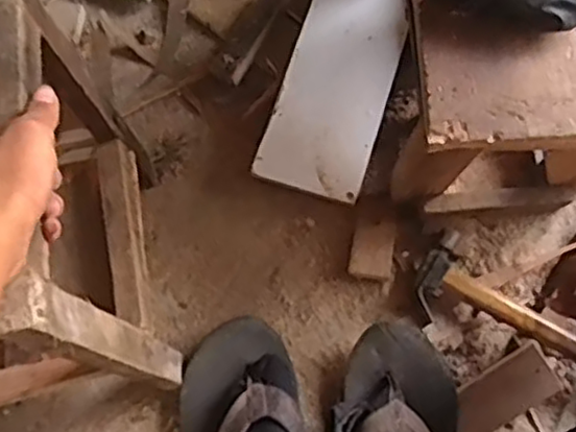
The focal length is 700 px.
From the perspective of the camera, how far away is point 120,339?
1.847 ft

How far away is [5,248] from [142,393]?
38.3 cm

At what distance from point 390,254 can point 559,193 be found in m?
0.196

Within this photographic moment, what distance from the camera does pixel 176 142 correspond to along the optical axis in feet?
2.708

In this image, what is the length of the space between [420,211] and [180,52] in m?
0.351

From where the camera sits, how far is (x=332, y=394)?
28.66 inches

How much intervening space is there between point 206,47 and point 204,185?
0.580 ft

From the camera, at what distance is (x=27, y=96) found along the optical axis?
0.480 metres

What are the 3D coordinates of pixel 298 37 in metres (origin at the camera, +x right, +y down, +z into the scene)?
(0.013, -0.213, 0.827)

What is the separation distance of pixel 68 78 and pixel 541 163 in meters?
0.480

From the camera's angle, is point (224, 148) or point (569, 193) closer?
point (569, 193)

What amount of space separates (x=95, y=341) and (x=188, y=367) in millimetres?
222

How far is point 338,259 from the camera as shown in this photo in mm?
759

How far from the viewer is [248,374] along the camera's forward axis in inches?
28.06

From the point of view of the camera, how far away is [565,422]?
728mm

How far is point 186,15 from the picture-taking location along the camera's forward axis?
87.2 cm

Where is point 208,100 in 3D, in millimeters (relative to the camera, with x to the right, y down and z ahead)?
(-92, -137, 838)

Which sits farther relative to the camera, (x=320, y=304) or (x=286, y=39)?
(x=286, y=39)

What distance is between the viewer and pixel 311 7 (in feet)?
2.731

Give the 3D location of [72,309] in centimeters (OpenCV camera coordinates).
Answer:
(-13.7, 5.8, 48.9)

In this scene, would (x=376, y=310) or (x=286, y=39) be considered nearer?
(x=376, y=310)
